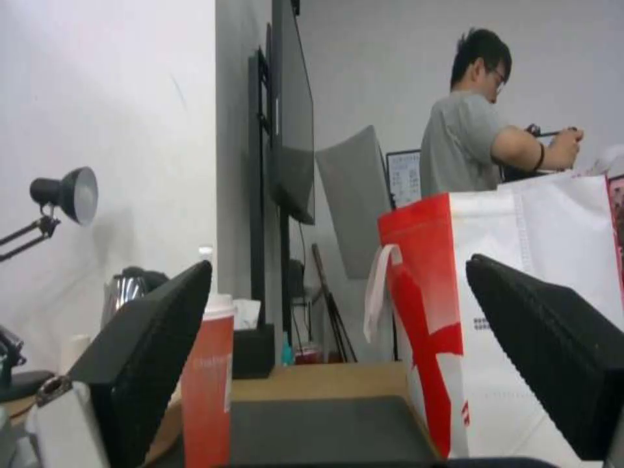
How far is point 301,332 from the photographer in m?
2.059

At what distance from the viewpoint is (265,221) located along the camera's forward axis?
139.2 cm

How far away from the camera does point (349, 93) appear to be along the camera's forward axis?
329.9 cm

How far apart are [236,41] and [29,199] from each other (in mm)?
827

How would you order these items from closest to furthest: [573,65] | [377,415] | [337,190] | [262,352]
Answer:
[377,415] → [262,352] → [337,190] → [573,65]

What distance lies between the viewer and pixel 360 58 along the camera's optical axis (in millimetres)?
3302

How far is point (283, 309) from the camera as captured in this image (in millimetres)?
1631

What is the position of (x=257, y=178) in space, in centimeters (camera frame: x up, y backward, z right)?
(14.5, -110.9, -19.3)

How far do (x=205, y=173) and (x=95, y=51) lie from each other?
1.675ft

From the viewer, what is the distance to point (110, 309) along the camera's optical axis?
85.0 cm

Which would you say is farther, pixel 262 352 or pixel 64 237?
pixel 64 237

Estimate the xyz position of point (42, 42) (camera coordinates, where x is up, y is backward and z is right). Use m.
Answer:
(0.494, -1.084, -0.933)

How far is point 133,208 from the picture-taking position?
3.368 ft

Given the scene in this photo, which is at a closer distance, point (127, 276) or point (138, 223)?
point (127, 276)

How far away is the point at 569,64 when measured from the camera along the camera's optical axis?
2.985 m

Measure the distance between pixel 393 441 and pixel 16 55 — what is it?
1482 mm

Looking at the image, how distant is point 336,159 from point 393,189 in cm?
113.6
